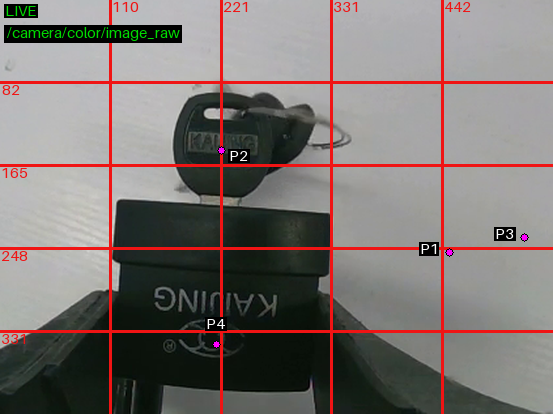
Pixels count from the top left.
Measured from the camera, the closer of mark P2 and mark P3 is mark P2.
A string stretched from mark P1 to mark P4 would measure 10.9 cm.
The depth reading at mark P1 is 19.8 cm.
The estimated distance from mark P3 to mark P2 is 12.8 cm.
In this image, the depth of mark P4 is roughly 12.5 cm.
